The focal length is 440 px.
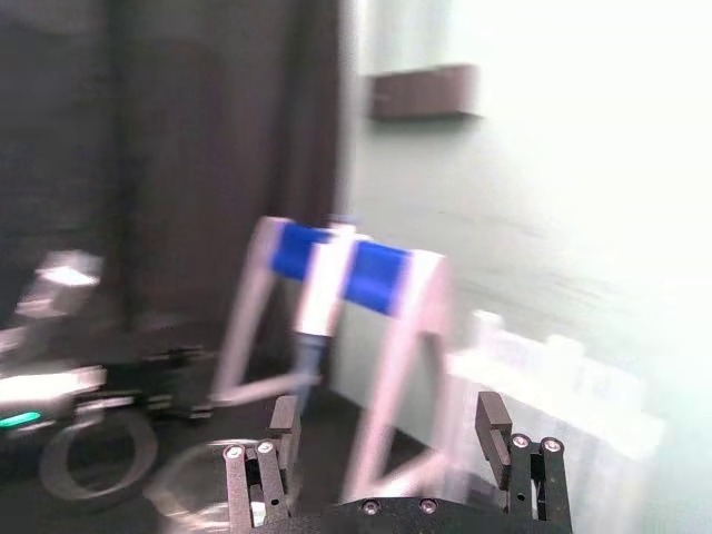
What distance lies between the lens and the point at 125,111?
2.533 feet

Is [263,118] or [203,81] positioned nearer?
[203,81]

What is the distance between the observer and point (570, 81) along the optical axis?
2.221 feet

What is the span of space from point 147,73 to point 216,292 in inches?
17.66

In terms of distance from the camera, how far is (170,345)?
826 millimetres

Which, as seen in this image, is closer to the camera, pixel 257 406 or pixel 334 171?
pixel 257 406

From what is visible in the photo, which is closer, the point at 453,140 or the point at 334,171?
the point at 453,140

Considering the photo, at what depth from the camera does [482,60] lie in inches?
30.54

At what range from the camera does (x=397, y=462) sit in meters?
0.547

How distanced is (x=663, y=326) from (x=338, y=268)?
1.616 ft

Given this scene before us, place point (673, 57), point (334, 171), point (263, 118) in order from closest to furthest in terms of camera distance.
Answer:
point (673, 57), point (263, 118), point (334, 171)

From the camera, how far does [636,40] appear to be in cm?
60.8

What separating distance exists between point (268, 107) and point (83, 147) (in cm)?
36.3

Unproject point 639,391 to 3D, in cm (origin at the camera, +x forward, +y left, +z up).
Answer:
(65.9, -43.1, -18.7)

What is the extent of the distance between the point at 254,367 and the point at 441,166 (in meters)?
0.519

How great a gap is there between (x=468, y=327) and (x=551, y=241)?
0.229 m

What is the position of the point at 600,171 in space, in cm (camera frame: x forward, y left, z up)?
(66.4, -37.4, 14.7)

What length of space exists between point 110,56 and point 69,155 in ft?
0.595

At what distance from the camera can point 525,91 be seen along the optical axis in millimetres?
728

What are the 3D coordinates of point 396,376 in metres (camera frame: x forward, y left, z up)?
(0.419, -0.040, -0.104)

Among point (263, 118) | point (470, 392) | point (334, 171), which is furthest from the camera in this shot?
point (334, 171)

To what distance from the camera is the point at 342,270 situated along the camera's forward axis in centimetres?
48.8

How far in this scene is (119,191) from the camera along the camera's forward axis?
796 millimetres
